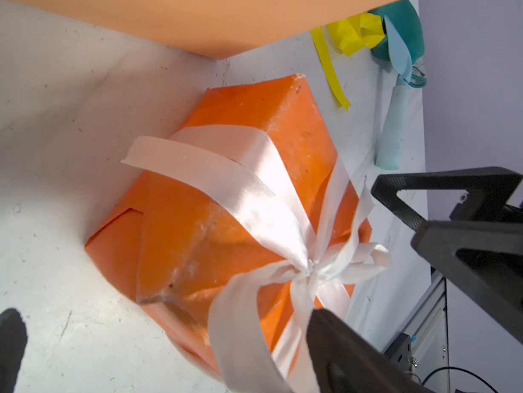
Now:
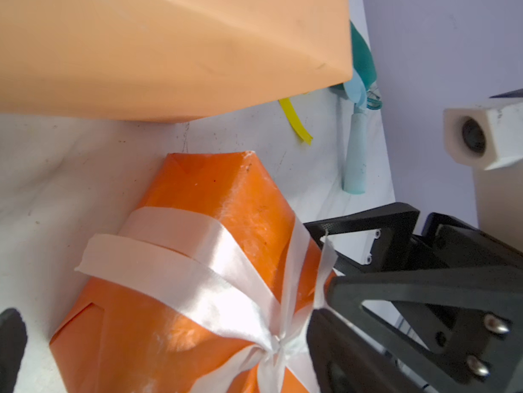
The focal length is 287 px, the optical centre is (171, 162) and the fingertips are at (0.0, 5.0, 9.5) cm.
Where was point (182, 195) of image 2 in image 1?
[226, 114]
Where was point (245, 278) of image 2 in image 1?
[288, 195]
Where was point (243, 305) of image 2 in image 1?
[286, 217]
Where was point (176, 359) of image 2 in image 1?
[217, 249]
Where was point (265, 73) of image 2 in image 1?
out of view
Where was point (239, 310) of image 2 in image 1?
[281, 221]
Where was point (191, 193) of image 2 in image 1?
[236, 112]
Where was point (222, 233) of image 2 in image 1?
[269, 146]
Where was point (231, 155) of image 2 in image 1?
[279, 80]
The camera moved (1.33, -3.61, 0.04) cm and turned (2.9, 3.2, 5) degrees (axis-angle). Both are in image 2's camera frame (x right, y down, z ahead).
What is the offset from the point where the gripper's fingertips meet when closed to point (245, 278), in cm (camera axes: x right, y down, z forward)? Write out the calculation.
In image 1: (288, 195)
Lens distortion: small
Without the rotation = (288, 195) rotated by (-2.9, -3.2, -5) degrees = (273, 199)
Shift in y = 199 - 278 = -79 px
Pixels from centre = 199 - 162 = 37 px
Depth = (focal length × move down - pixels from centre × move ahead) / shift = (287 × (-3.61) - 37 × 0.04) / (-79) = (-1036.07 - 1.48) / (-79) = -1037.55 / (-79) = 13.1 cm
Right of the camera ≈ 3.4 cm
Down from the camera ≈ 5.0 cm
From the fingertips = (right, down, depth) - fingertips = (3.4, 5.0, 13.1) - (0.0, 5.0, 9.5) = (3.4, 0.0, 3.6) cm
If I closed now, would that point be between the fingertips? no
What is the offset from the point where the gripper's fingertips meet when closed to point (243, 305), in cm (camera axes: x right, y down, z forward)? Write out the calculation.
In image 1: (286, 217)
Lens distortion: small
Without the rotation = (286, 217) rotated by (-2.9, -3.2, -5) degrees = (274, 221)
Shift in y = 221 - 305 = -84 px
Pixels from centre = 221 - 162 = 59 px
Depth = (focal length × move down - pixels from centre × move ahead) / shift = (287 × (-3.61) - 59 × 0.04) / (-84) = (-1036.07 - 2.36) / (-84) = -1038.43 / (-84) = 12.4 cm
Right of the camera ≈ 3.1 cm
Down from the camera ≈ 5.8 cm
From the fingertips = (right, down, depth) - fingertips = (3.1, 5.8, 12.4) - (0.0, 5.0, 9.5) = (3.1, 0.8, 2.9) cm
If I closed now, would that point be between the fingertips? no
